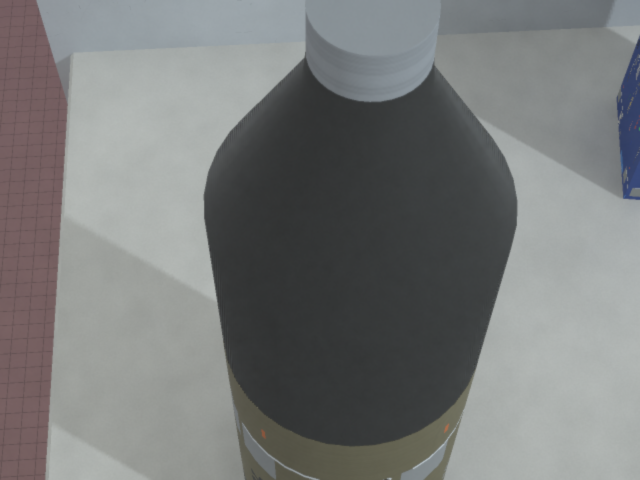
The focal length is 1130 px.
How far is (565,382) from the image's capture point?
1.775ft

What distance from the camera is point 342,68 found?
9.77 inches

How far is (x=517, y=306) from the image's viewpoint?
562 mm

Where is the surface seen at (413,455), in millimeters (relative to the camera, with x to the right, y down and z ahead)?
(32, 73, 382)

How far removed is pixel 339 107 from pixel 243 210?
48 mm

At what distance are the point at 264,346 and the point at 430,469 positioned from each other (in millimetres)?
121

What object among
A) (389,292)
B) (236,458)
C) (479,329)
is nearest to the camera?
(389,292)

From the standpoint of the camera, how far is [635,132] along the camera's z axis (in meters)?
0.578

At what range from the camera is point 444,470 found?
449mm

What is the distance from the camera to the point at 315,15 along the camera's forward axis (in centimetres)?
24.8

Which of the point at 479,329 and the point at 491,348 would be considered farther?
the point at 491,348

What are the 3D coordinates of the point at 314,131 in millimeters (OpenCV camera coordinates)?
(-1, -26, 269)

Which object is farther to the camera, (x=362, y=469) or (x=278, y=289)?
(x=362, y=469)

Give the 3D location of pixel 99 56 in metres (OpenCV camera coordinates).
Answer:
(-0.125, -0.104, 0.643)

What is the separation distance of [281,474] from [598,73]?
340 millimetres

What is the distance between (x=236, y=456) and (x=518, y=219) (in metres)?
0.192

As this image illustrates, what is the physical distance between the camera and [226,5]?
2.035 ft

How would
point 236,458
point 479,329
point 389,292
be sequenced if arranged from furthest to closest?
point 236,458 → point 479,329 → point 389,292

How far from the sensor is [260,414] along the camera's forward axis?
370 mm

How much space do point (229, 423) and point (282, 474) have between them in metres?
0.128

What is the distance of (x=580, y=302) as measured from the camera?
0.563 m

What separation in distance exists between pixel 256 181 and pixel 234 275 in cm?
2.9
